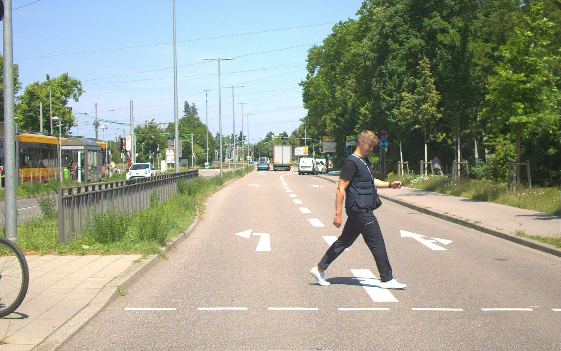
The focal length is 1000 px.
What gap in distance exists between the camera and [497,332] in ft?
28.9

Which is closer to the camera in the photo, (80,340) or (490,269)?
(80,340)

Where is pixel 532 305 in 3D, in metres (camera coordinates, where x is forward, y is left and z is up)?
(10.35, -2.62, -1.37)

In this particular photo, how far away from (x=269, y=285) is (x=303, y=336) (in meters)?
3.26

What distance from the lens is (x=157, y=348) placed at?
806 cm

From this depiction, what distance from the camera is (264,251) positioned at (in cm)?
1629

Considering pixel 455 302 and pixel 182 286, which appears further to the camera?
pixel 182 286

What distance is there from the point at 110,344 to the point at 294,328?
5.58 feet

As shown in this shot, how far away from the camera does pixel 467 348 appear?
26.3 ft

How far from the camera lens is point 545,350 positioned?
26.1 ft

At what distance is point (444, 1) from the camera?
2475 inches

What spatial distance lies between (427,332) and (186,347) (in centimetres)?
217

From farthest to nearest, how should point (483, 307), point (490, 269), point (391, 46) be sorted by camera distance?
point (391, 46), point (490, 269), point (483, 307)

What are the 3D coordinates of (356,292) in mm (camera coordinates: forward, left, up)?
(11429, -891, -1367)

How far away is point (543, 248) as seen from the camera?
54.6 ft

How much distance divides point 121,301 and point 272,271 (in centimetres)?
323

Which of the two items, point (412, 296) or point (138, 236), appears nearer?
point (412, 296)

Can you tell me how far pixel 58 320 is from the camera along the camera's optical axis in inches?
358

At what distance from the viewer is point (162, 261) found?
46.6 ft

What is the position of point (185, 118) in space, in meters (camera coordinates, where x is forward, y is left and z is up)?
(41.74, 3.88, 2.23)

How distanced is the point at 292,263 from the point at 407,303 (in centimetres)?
408

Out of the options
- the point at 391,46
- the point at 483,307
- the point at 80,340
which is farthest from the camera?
the point at 391,46

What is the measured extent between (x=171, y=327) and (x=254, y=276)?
382cm
